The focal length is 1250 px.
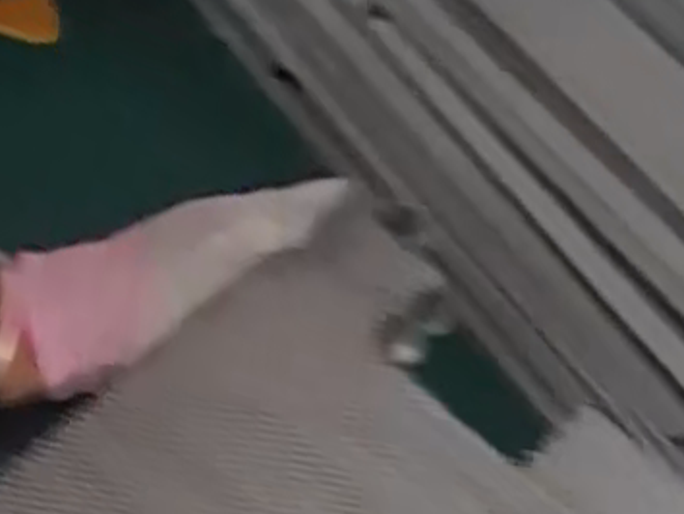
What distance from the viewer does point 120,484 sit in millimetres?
468

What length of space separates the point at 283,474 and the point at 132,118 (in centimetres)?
33.5

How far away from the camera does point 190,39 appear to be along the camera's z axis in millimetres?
754

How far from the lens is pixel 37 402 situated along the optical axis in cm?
49.7

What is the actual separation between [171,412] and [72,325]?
0.060m

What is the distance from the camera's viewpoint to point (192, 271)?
50.9 centimetres

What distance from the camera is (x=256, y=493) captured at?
0.455 m

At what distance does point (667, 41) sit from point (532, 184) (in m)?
0.101

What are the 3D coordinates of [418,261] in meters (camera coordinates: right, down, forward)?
(0.032, 0.002, 0.526)

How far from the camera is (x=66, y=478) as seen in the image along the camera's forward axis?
474 mm

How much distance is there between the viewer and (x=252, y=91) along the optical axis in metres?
0.716

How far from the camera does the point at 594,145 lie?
614 mm

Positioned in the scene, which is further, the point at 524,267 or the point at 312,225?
the point at 524,267

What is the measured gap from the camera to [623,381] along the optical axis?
20.90 inches

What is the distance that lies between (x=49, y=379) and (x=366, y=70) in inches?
9.76

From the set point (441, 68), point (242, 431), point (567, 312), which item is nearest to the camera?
point (242, 431)

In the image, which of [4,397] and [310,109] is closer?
[4,397]

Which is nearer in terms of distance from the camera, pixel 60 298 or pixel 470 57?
pixel 60 298

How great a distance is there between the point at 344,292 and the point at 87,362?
10.9 centimetres

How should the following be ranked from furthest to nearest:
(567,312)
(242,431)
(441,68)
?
(441,68), (567,312), (242,431)

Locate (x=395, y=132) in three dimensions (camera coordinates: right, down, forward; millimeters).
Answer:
(27, -63, 634)

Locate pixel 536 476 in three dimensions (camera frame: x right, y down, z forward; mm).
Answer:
(72, 82, 466)

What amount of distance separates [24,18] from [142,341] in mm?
296
